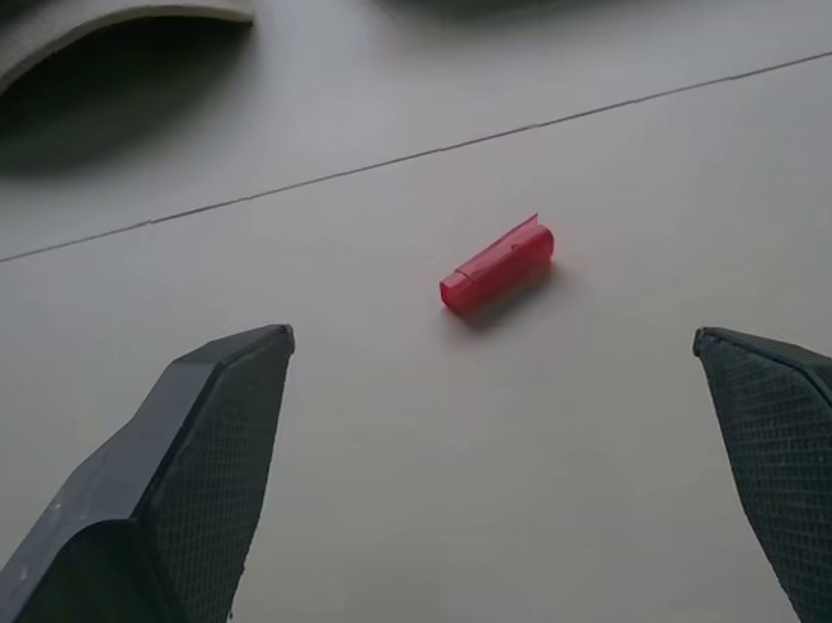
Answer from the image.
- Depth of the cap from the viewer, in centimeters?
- 16.6 centimeters
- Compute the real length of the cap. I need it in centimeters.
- 3.7 centimeters
